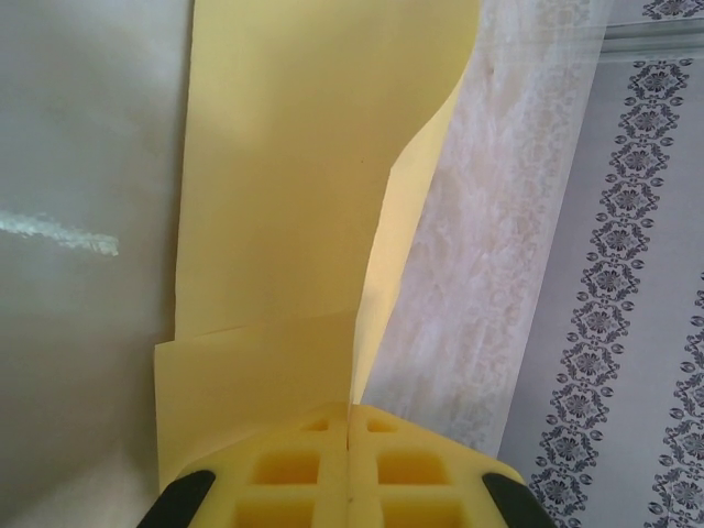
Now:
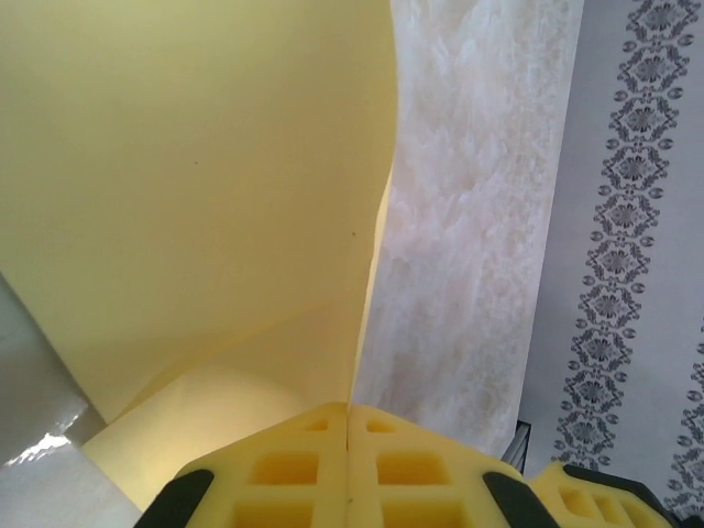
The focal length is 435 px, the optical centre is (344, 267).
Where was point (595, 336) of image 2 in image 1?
[564, 434]
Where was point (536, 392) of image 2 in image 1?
hidden
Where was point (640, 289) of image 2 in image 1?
[609, 394]
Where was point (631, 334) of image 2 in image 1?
[598, 437]
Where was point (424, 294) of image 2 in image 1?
[446, 330]
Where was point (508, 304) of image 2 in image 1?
[497, 377]
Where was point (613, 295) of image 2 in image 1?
[583, 395]
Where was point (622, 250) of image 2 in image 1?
[594, 353]
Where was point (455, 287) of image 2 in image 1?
[466, 337]
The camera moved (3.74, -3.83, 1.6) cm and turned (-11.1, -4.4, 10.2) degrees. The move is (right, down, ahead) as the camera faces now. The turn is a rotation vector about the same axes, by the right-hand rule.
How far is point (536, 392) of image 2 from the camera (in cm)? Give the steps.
Same point in image 1: hidden, so can't triangulate
Estimated depth ≈ 61.8 cm
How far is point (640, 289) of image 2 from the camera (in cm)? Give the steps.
Same point in image 1: (609, 394)
Lens distortion: small
Corrected for the turn = (609, 394) rotated by (11.1, 4.4, -10.2) degrees = (661, 259)
Shift in y = 259 - 289 = -30 px
Pixels from centre = 259 - 267 = -8 px
Depth = (focal length · move down - pixels from centre · move ahead) / shift = (435 · (-3.83) - (-8) · 1.6) / (-30) = (-1666.05 - (-12.8)) / (-30) = -1653.25 / (-30) = 55.1 cm
